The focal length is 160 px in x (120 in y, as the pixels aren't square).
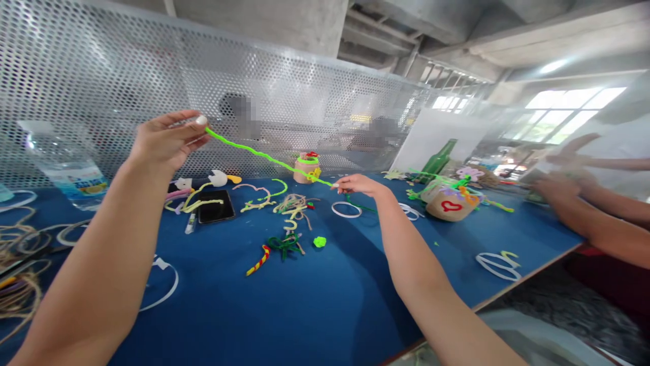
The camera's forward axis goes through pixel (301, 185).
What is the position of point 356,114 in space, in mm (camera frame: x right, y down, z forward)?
(858, -1461, 2514)

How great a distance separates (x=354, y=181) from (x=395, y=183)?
1.507 feet

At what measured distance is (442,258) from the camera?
336 mm

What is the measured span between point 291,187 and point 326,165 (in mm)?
386

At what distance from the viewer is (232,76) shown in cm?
246.4

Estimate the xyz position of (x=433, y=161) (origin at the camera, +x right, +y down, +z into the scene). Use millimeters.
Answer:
(589, -145, 721)

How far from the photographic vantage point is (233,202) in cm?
45.1

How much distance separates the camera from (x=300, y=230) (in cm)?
37.0

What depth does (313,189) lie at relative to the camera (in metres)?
0.588

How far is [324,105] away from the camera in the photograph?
2.382 metres

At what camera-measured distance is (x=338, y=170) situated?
0.823 metres

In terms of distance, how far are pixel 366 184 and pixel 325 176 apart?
35.1 centimetres

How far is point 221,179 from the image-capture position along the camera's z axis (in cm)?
53.2

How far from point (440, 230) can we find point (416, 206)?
14.9 centimetres

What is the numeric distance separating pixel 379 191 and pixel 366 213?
136mm

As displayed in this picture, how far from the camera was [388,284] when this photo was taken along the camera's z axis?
0.267 meters

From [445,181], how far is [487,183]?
25.54 inches

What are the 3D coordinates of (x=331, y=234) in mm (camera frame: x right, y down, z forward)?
(67, 148, 367)
